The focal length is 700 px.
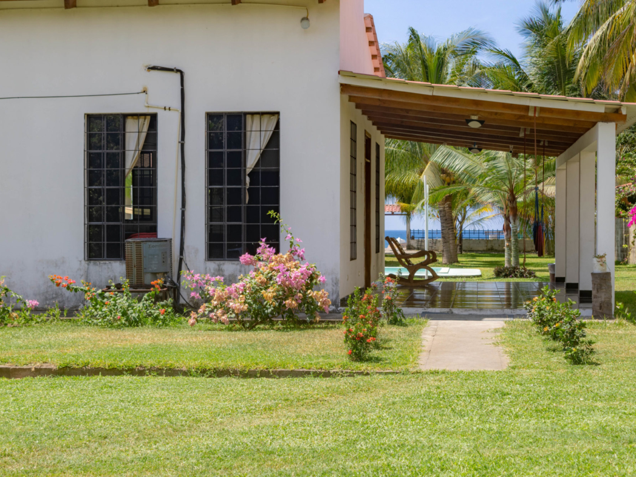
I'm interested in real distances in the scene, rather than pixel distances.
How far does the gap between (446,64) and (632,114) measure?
63.2ft

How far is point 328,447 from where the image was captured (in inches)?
165

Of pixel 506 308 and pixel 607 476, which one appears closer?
pixel 607 476

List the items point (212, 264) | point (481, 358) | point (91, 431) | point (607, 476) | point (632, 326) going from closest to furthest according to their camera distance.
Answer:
point (607, 476), point (91, 431), point (481, 358), point (632, 326), point (212, 264)

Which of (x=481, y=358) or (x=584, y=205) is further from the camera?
(x=584, y=205)

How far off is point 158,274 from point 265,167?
7.57 feet

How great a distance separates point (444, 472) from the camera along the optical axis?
3.76 m

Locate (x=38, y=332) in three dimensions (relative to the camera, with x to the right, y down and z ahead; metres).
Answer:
(-3.61, 1.22, 9.04)

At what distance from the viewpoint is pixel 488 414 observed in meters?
4.83

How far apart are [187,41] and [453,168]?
511 inches

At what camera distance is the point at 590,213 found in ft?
43.0

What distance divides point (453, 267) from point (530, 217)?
870 centimetres

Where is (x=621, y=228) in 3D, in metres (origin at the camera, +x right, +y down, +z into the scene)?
(11.87, -0.38, 27.73)

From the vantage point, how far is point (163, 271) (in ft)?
34.8

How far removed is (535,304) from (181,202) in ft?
18.3

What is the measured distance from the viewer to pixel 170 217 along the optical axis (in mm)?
10898

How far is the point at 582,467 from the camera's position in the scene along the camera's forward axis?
3.79m

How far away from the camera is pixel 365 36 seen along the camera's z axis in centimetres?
1500

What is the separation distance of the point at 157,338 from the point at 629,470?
5.98 metres

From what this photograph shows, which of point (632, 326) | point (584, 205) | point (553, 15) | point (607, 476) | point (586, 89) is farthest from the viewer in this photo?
point (553, 15)

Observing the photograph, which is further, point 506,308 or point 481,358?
point 506,308

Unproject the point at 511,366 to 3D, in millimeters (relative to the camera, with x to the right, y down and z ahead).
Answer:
(1780, 1176, 6514)

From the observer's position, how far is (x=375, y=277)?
1509 centimetres
